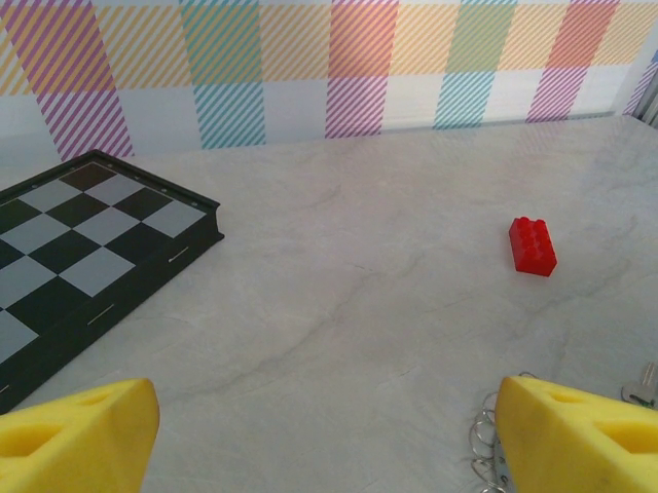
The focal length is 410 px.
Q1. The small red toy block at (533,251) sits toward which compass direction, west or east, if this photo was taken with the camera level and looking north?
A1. east

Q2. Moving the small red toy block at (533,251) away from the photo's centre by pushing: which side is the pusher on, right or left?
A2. left

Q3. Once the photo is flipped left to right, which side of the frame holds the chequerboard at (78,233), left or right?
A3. right

